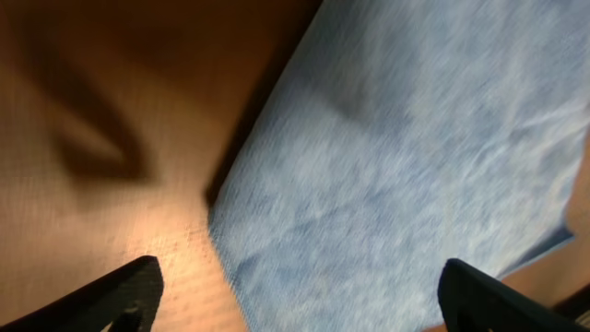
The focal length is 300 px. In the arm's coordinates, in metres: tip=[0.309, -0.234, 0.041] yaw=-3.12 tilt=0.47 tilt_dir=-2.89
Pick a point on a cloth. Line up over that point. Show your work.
Cloth: pixel (404, 170)
Going straight down, the gripper lands at: (247, 207)
Error right in the picture ≈ 0.092 m
Error up in the picture ≈ 0.004 m
Picture right, in the arm's axes = (cos(yaw), sin(yaw)) = (cos(-3.12), sin(-3.12)) = (-1.000, -0.022)
Picture up, in the arm's axes = (-sin(yaw), cos(yaw)) = (0.022, -1.000)
Move = error right × picture right + error up × picture up = 0.092 × (-1.000, -0.022) + 0.004 × (0.022, -1.000) = (-0.092, -0.006) m
Target = tip + move = (0.309, -0.234) + (-0.092, -0.006) = (0.217, -0.240) m
Distance to move = √((-0.092)² + (-0.006)²) = 0.092 m
Lined up already (within 0.02 m)? 0.092 ≥ 0.02, so no
